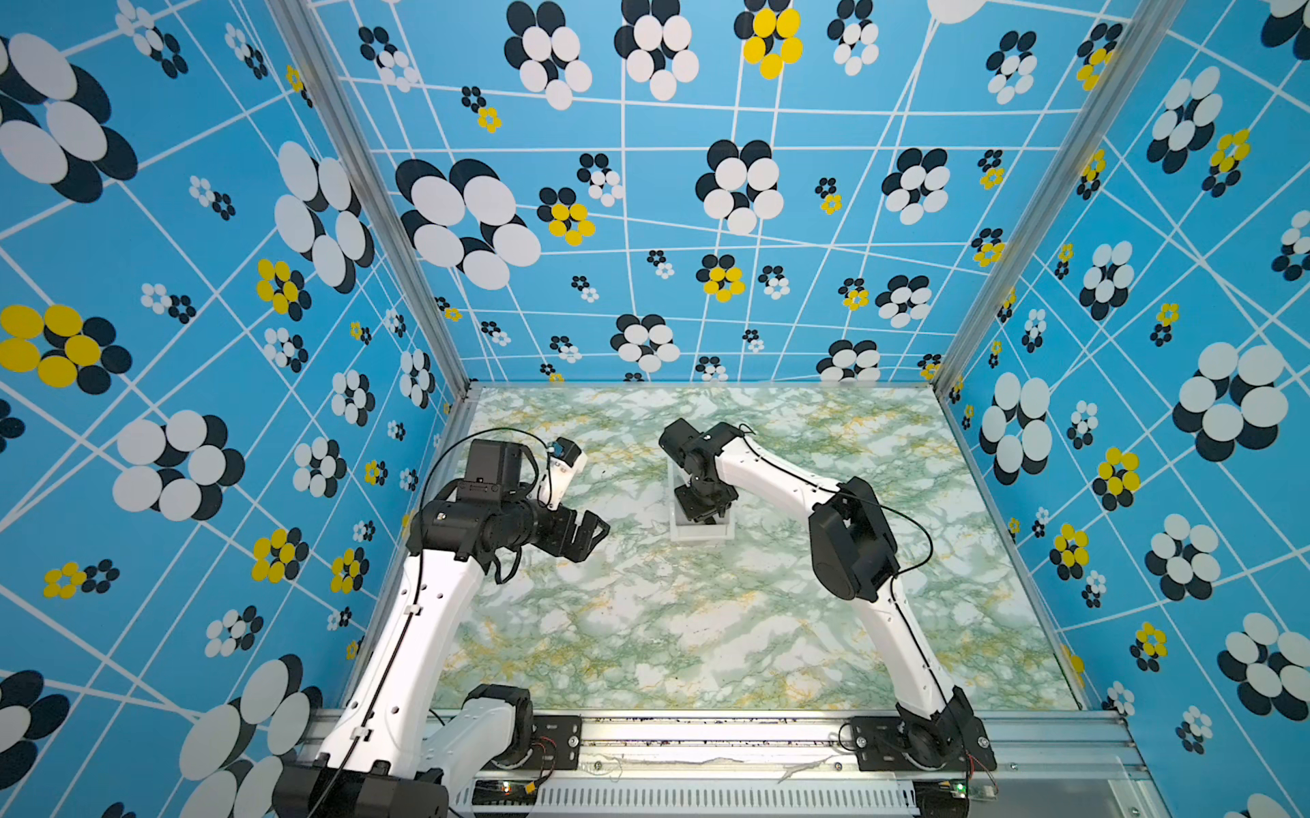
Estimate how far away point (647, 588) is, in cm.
91.1
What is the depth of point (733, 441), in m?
0.73
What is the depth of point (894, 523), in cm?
98.6
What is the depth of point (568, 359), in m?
1.22
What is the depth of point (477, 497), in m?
0.56
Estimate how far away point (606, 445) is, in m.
1.11
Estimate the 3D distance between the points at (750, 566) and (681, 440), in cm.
29.1
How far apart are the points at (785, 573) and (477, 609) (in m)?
0.56
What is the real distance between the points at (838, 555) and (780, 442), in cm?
54.9
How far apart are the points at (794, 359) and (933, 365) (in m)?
0.34
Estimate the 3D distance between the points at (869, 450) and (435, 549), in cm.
90.6
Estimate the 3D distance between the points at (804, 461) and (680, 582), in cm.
38.2
